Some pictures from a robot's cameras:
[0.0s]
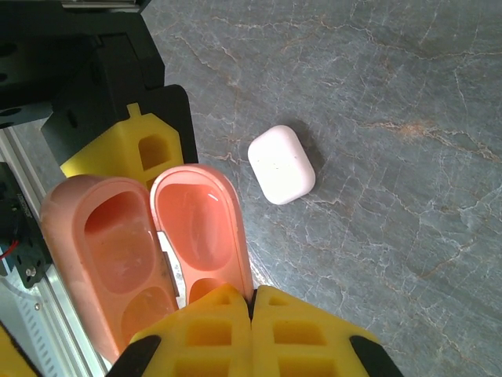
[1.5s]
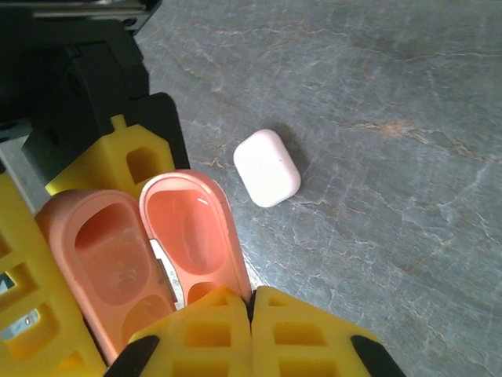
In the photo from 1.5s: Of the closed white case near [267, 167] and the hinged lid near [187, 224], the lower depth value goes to the hinged lid.
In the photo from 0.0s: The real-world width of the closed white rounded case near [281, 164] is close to 43 millimetres.
